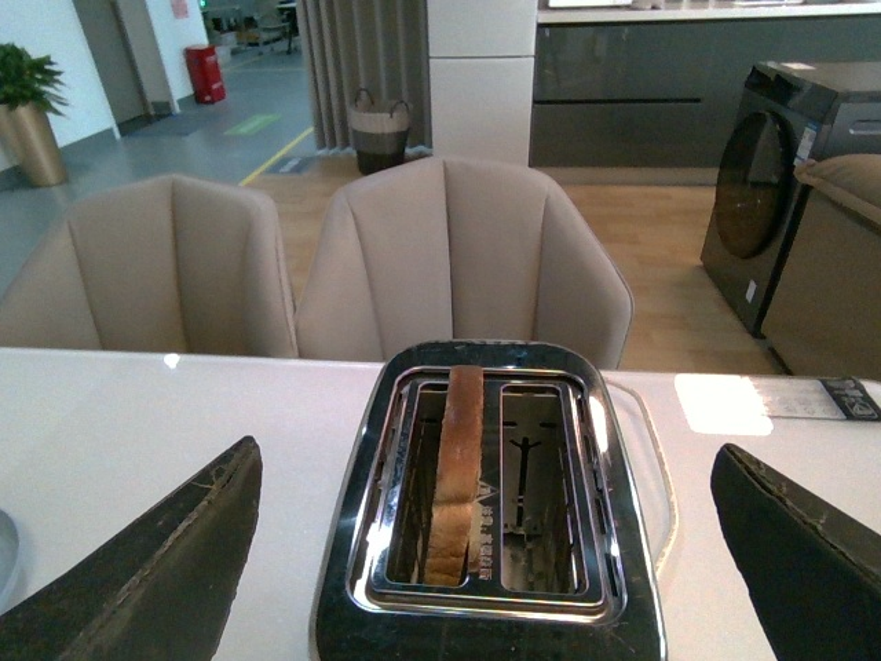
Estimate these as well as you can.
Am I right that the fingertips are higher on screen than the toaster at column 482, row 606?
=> yep
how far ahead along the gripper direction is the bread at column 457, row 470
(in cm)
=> around 11.4 centimeters
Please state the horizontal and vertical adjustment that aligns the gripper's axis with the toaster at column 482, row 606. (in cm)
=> right: 0.9 centimeters, down: 14.3 centimeters
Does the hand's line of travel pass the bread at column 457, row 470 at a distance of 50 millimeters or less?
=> nope
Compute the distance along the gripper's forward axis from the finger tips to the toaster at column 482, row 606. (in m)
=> around 0.065 meters
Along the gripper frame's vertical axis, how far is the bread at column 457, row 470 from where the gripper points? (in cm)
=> down: 11.1 centimeters
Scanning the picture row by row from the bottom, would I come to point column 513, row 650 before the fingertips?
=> yep
